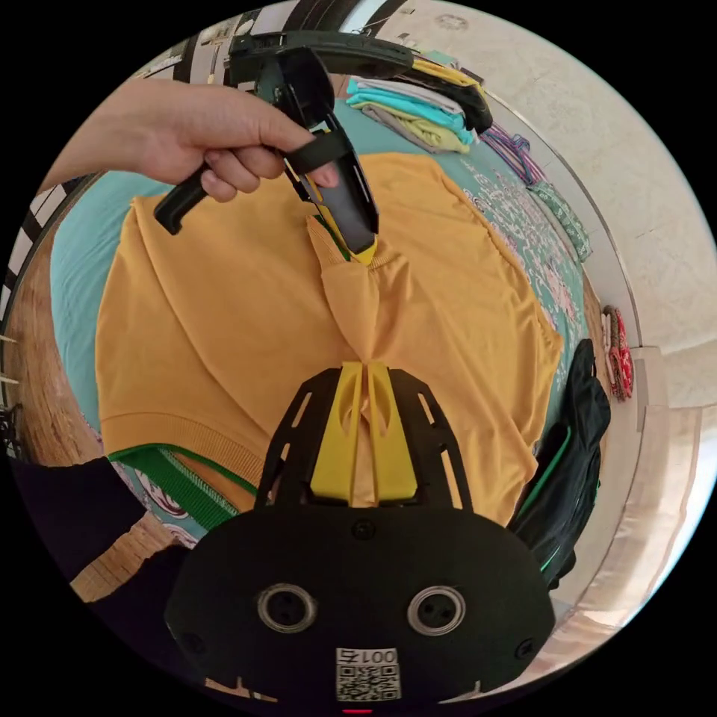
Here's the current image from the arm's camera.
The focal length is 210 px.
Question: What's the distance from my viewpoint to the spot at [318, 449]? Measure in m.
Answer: From the lens, the spot at [318, 449] is about 0.071m away.

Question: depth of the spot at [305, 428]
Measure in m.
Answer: Relative to the camera, the spot at [305, 428] sits at a depth of 0.078m.

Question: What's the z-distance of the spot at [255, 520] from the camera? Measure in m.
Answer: By my estimate, the spot at [255, 520] is 0.044m from the camera.

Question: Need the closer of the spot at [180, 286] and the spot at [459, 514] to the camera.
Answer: Of the spot at [180, 286] and the spot at [459, 514], the camera is closer to the spot at [459, 514].

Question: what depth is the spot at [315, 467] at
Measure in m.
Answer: The camera sees the spot at [315, 467] at a depth of 0.065m.

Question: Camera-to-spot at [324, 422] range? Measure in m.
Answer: The range from the camera to the spot at [324, 422] is 0.081m.

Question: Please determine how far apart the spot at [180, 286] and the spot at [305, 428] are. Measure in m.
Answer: The vector from the spot at [180, 286] to the spot at [305, 428] has a length of 0.192m.

